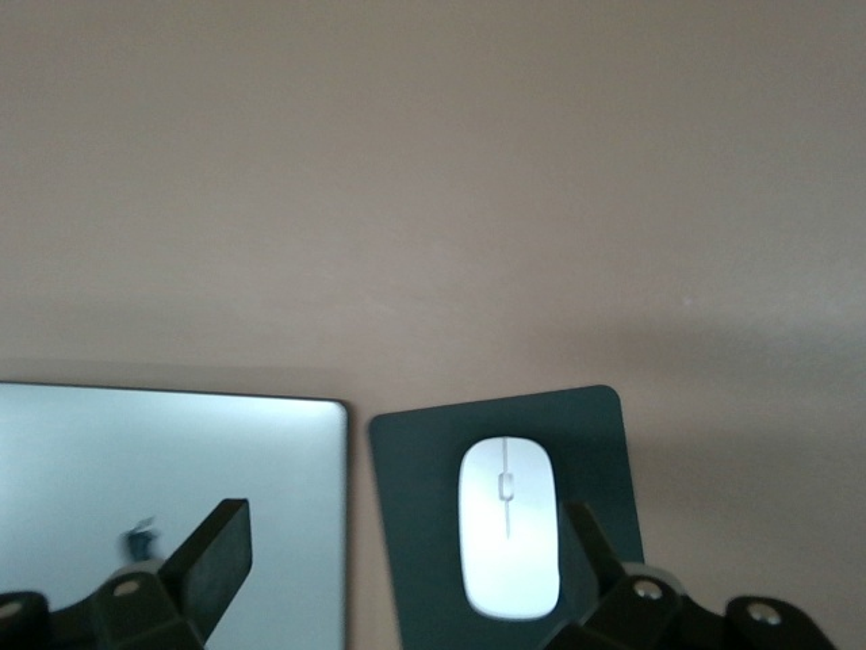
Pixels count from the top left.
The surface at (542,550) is 2.4 cm above the table.
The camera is 33.3 cm above the table.
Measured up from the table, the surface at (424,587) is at 0.0 cm.
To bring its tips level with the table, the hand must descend 17.3 cm.
